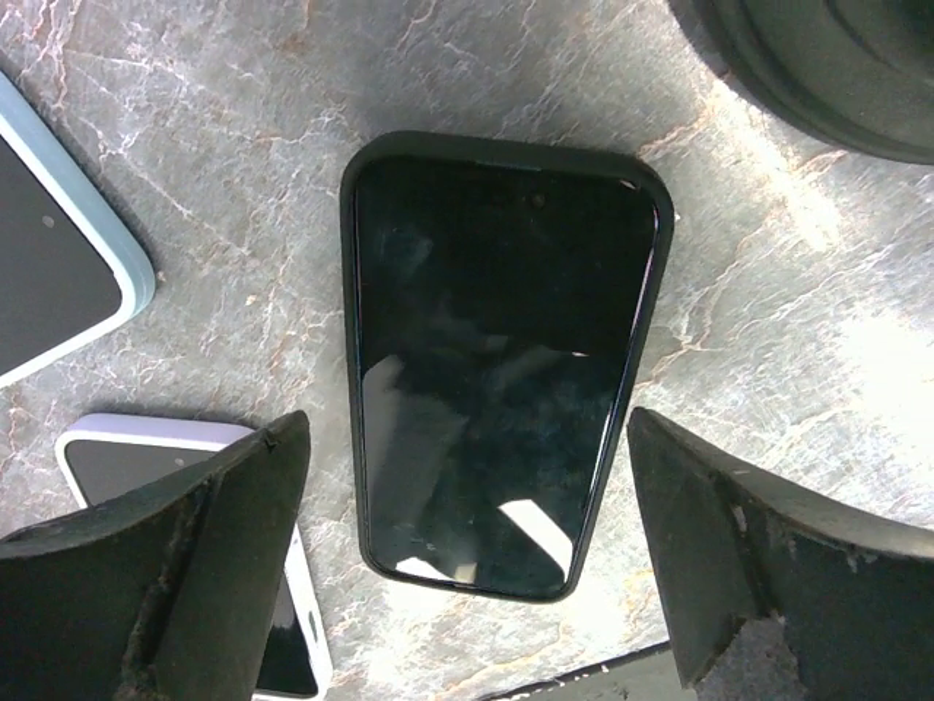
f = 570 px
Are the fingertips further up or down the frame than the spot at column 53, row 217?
Down
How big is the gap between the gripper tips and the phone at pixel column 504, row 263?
Approximately 4.3 centimeters
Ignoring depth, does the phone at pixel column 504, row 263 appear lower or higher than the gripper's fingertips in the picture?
Higher
